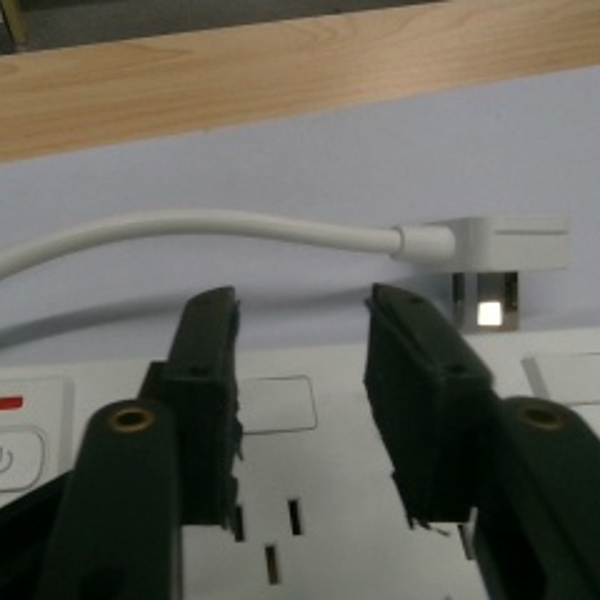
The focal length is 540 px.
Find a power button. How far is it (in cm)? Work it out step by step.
Position in the image: (3, 456)
Opposite edges: (1, 431), (1, 491)
Size in the image = 491 − 431 = 60 px
Actual size ≈ 1.3 cm
Depth = focal length × actual size ÷ size in the image = 540 × 1.3 ÷ 60 = 11.7 cm
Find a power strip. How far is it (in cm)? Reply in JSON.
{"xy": [323, 543], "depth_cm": 11.9}
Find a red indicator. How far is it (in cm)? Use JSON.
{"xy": [6, 403], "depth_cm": 12.8}
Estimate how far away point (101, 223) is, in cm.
14.1
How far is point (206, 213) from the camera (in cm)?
14.5
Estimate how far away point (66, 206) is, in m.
0.195
